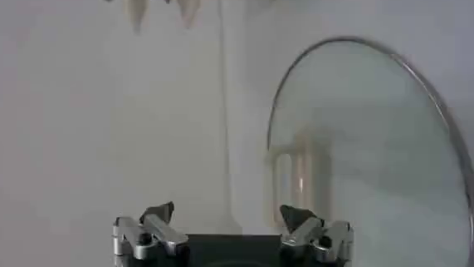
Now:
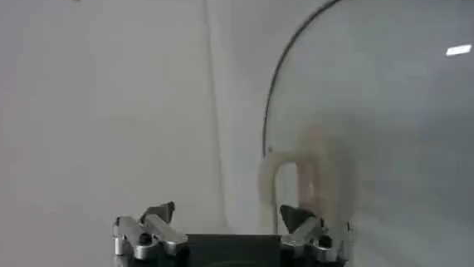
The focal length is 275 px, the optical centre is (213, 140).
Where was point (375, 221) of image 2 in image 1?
[348, 195]
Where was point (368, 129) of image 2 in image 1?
[343, 129]
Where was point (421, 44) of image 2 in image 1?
[372, 73]
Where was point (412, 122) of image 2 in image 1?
[369, 123]
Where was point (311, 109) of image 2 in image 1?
[305, 115]
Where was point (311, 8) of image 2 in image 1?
[307, 42]
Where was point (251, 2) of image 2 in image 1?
[261, 31]
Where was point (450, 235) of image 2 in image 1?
[390, 197]
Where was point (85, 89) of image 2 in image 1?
[115, 95]
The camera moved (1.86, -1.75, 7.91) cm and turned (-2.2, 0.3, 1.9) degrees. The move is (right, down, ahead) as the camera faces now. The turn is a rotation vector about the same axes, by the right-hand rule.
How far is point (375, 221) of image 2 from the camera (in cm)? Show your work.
In image 1: (348, 195)
Lens distortion: small
Without the rotation = (348, 195) rotated by (2.2, -0.3, -1.9) degrees = (347, 180)
Disparity in y = 180 − 221 = -41 px
Pixels from centre = 180 − 140 = 40 px
Depth = (focal length × move down − pixels from centre × move ahead) ÷ disparity = (275 × (-1.75) − 40 × 7.91) ÷ (-41) = (-481.25 − 316.4) ÷ (-41) = -797.65 ÷ (-41) = 19.5 cm
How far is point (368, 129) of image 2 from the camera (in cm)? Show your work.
In image 1: (343, 129)
Lens distortion: small
Without the rotation = (343, 129) rotated by (2.2, -0.3, -1.9) degrees = (341, 114)
Disparity in x = 341 − 368 = -27 px
Pixels from centre = 341 − 213 = 128 px
Depth = (focal length × move right − pixels from centre × move ahead) ÷ disparity = (275 × 1.86 − 128 × 7.91) ÷ (-27) = (511.5 − 1012.48) ÷ (-27) = -500.98 ÷ (-27) = 18.6 cm
